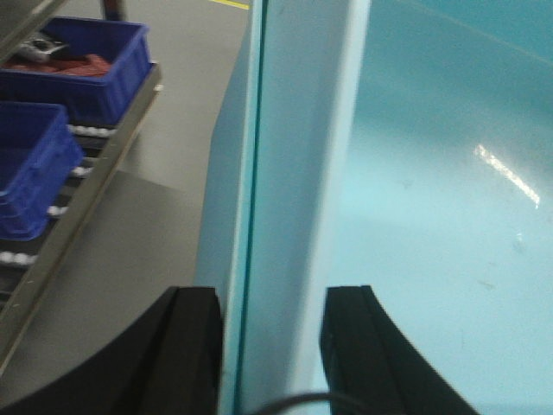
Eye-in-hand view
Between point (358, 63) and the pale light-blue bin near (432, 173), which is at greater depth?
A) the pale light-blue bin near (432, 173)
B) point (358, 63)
A)
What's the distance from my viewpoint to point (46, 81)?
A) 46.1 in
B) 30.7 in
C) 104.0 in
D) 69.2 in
A)
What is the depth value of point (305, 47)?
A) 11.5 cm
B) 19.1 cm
A)
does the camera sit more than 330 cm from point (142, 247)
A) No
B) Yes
A)
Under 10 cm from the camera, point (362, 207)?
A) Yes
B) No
B)
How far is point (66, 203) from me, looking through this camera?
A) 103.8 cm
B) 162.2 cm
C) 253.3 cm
A)
